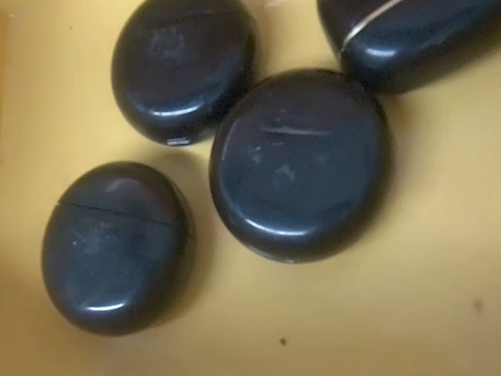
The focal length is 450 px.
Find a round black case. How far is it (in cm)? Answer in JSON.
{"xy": [300, 162], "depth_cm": 11.1}
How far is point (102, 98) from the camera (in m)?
0.159
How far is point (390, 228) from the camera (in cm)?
11.6
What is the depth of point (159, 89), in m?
0.130
